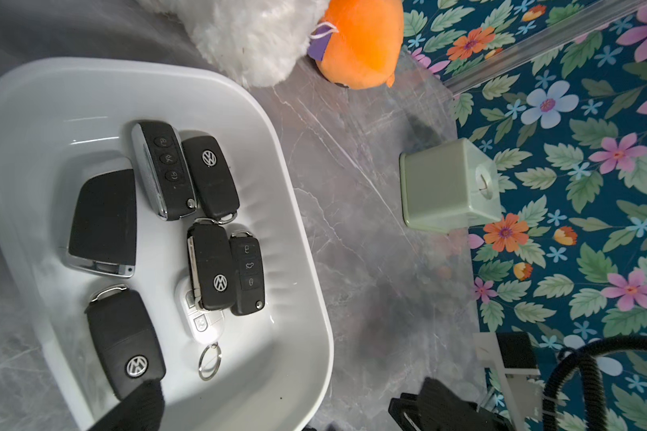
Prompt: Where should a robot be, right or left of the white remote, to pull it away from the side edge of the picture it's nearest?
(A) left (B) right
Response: (B) right

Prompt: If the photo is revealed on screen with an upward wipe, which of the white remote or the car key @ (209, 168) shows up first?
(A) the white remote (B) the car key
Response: (A) the white remote

